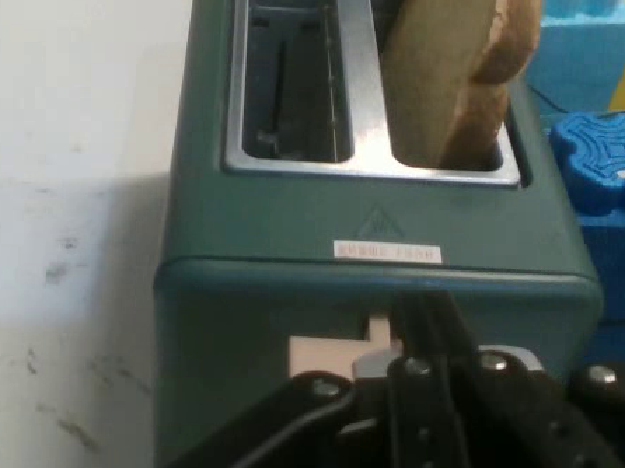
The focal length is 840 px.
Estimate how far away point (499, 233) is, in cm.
24.1
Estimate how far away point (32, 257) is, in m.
0.425
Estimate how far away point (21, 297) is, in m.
0.406
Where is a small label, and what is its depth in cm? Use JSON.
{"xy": [377, 251], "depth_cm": 23.2}
